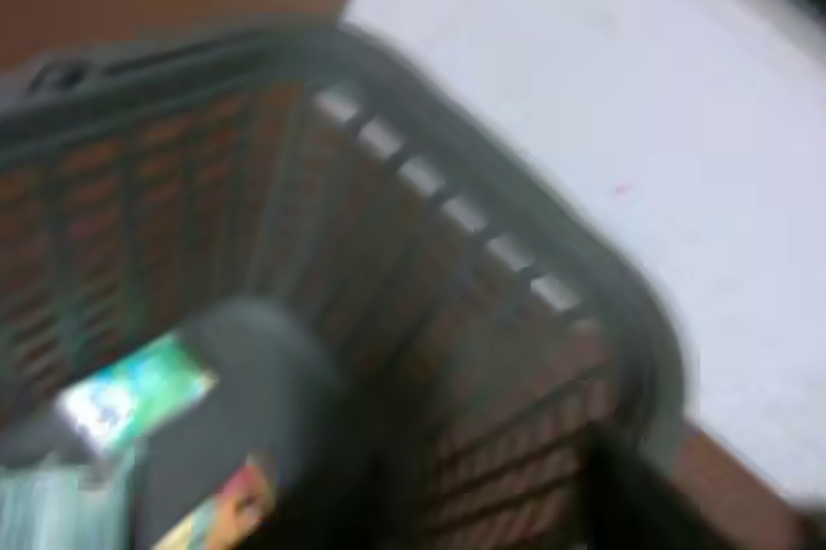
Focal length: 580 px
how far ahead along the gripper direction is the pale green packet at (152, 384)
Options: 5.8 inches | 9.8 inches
9.8 inches

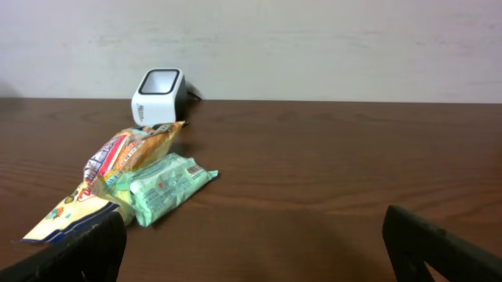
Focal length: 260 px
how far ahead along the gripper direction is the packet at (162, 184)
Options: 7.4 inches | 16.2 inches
7.4 inches

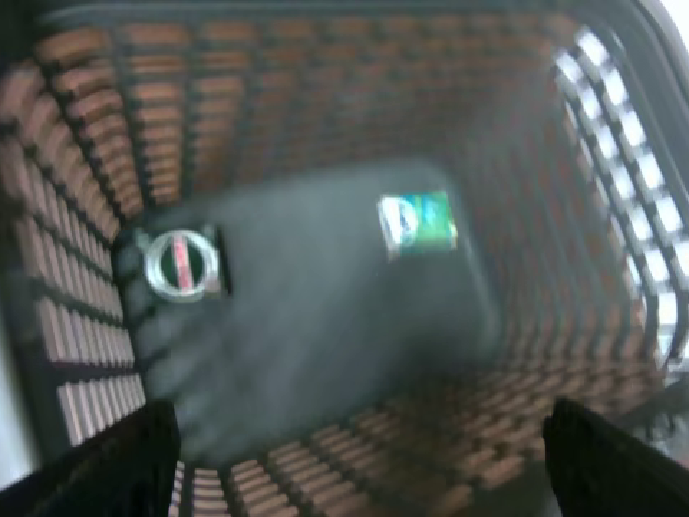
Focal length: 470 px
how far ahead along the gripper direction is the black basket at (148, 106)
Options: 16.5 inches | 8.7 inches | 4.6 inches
8.7 inches

